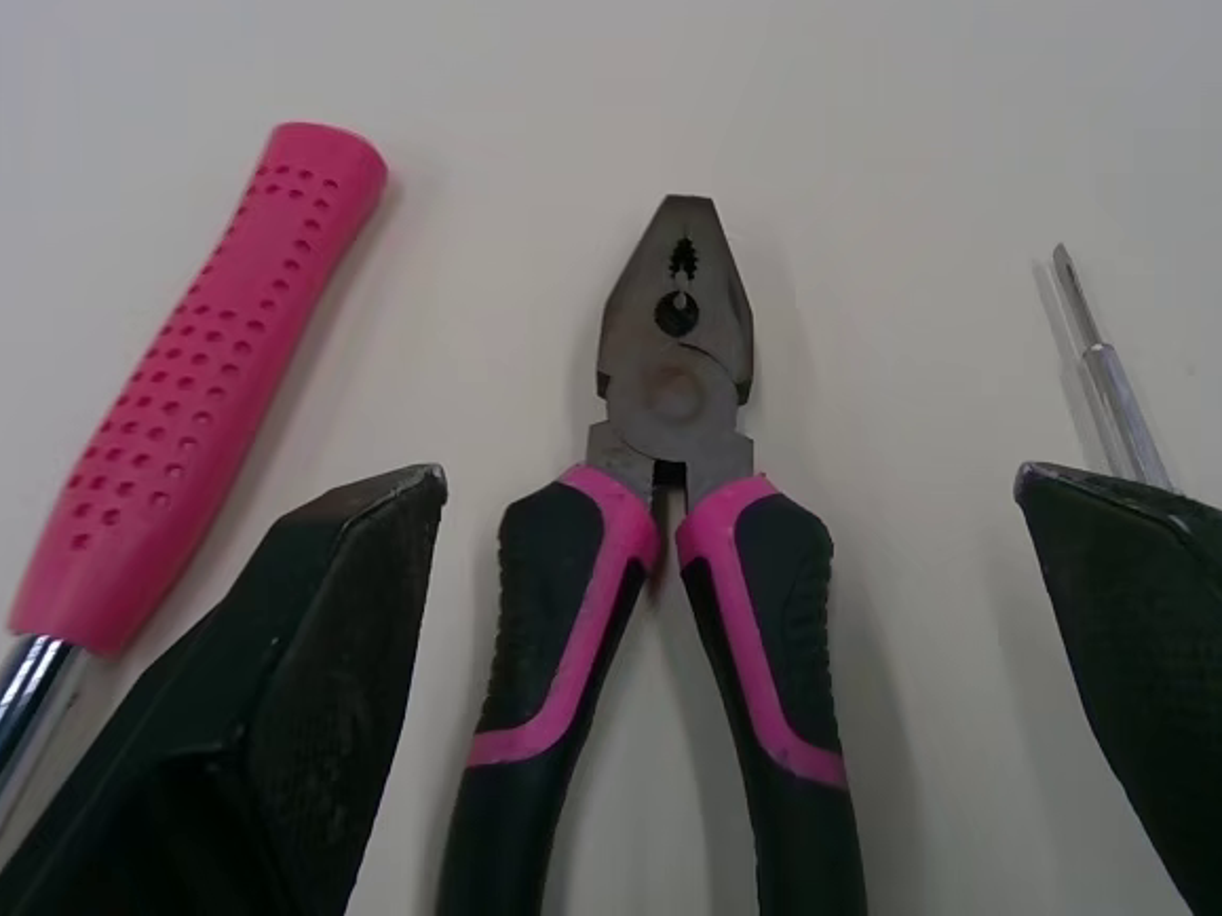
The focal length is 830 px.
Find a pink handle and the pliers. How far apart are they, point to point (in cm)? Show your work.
Pink handle: at (146, 488), depth ≈ 12.5 cm
Pliers: at (676, 336), depth ≈ 14.1 cm
Offset in the image plane ≈ 8.4 cm
Depth offset = 14.1 − 12.5 = 1.6 cm
Straight-line distance = √(offset in the image plane² + depth offset²) = √(8.4² + 1.6²) = 8.6 cm
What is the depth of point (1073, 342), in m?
0.155
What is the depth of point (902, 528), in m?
0.135
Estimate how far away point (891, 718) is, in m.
0.120
